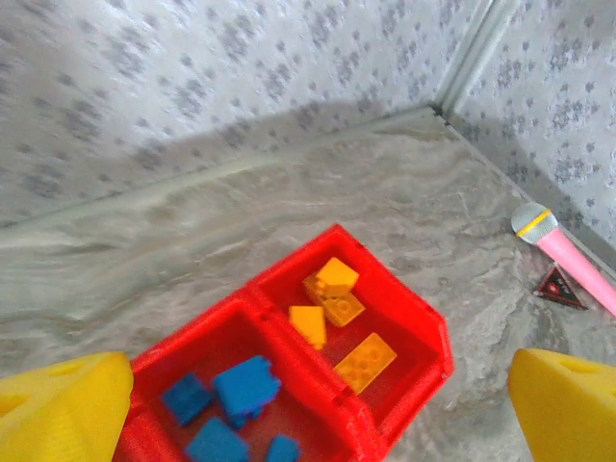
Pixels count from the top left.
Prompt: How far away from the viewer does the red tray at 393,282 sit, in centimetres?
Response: 35.9 centimetres

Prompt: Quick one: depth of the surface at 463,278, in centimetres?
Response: 47.2 centimetres

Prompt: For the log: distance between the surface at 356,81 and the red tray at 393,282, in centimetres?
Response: 34.7 centimetres

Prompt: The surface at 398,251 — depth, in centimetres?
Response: 48.1 centimetres

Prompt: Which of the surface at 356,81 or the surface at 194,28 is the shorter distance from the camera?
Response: the surface at 194,28

